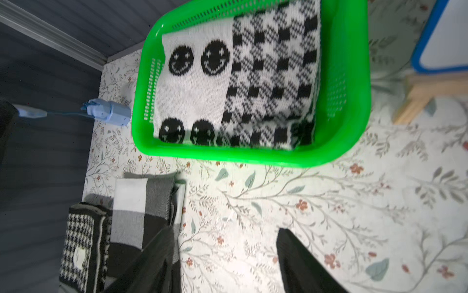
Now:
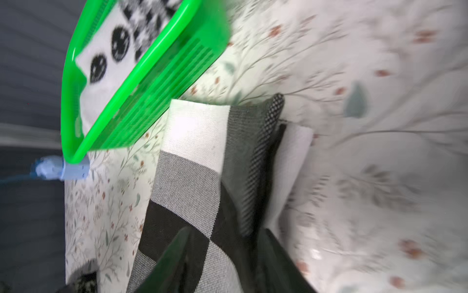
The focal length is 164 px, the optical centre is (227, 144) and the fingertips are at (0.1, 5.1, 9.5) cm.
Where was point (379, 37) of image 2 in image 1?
[422, 249]
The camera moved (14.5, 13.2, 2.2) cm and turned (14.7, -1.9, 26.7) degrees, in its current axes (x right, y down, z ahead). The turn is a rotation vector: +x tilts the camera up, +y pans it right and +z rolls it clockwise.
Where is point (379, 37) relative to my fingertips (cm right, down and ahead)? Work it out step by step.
In image 1: (422, 249)
Lens distortion: small, but non-square pixels can throw off triangulation
Depth by eye ~ 14.9 cm
Right of the camera ~ 13.9 cm
Down from the camera ~ -9.0 cm
From the fingertips = (right, down, depth) - fingertips = (13.9, -9.0, 14.9) - (0.1, 5.1, 9.5) = (13.8, -14.1, 5.4) cm
Would closing now pinch that exact spot? no
